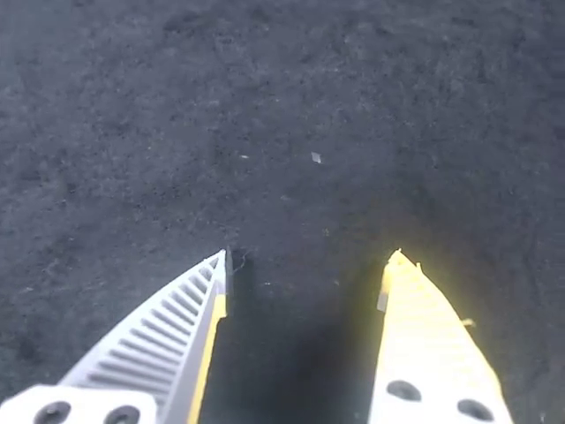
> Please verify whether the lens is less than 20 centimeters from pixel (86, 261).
yep
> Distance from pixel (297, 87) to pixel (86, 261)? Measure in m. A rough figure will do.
0.09 meters
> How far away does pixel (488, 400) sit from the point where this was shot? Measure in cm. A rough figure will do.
7 centimeters
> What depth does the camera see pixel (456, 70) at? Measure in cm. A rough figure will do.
13 centimeters
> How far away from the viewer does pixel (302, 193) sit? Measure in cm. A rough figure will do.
13 centimeters
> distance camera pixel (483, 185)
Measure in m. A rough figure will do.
0.14 meters
